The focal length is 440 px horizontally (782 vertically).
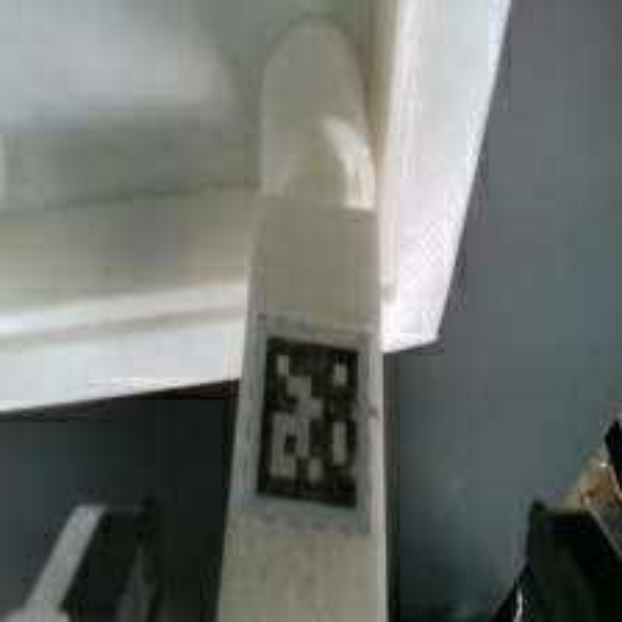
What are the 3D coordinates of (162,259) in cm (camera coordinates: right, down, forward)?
(-5.3, -0.9, 15.1)

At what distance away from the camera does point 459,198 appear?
0.133 meters

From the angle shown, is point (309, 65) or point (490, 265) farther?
point (490, 265)

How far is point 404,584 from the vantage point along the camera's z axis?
1.261 ft

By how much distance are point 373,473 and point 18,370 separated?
0.131 meters

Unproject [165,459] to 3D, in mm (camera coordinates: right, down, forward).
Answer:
(-85, 49, 248)

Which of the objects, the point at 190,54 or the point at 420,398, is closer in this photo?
the point at 190,54

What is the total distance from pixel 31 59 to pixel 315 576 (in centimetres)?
11.9

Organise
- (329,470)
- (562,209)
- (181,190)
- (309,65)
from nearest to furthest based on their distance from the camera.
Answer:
1. (329,470)
2. (309,65)
3. (181,190)
4. (562,209)

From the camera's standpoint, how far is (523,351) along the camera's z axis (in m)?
0.232

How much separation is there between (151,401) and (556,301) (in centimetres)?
20.2

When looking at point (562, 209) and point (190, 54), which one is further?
point (562, 209)

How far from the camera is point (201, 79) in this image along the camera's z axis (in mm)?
139

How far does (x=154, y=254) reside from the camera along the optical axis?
15.2cm

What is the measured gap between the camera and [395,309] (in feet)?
0.512

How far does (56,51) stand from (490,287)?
0.178 m

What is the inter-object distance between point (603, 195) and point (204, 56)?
0.163m

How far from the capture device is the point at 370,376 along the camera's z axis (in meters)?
0.100

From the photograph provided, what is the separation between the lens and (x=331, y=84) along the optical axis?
129 millimetres

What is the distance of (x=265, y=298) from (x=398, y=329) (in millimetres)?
72

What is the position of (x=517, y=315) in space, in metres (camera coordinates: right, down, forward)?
(0.100, 0.002, 0.216)

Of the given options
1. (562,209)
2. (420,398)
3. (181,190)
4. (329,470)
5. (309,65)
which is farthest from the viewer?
(420,398)

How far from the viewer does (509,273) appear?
0.660 feet
